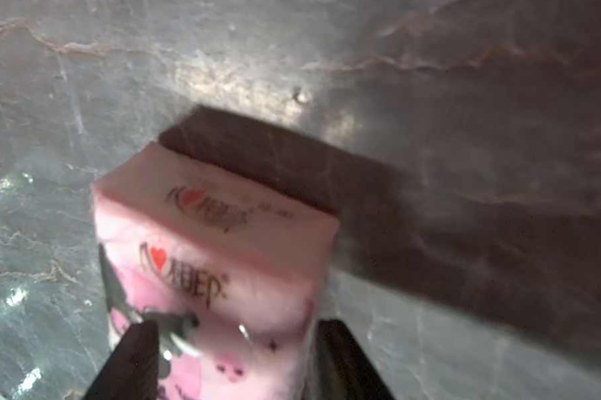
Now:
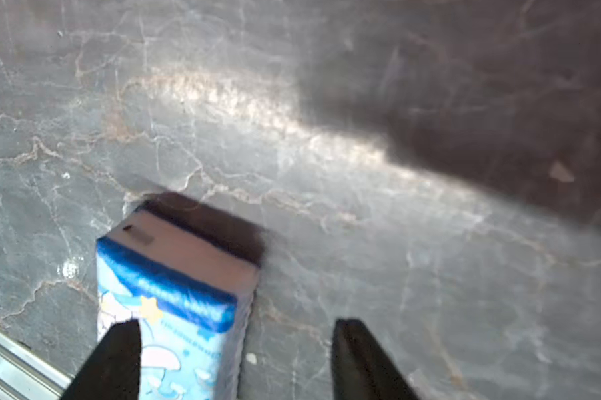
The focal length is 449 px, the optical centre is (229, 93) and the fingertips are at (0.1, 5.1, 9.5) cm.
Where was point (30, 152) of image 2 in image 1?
[49, 273]
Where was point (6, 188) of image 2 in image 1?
[28, 300]
